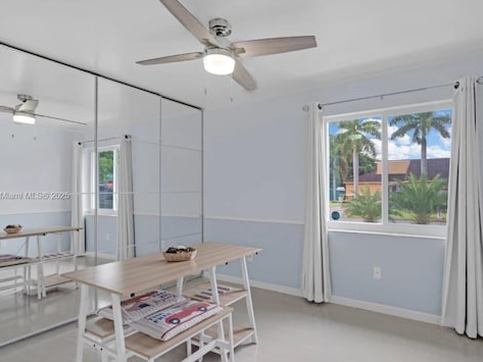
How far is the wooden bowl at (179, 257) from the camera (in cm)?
217.8
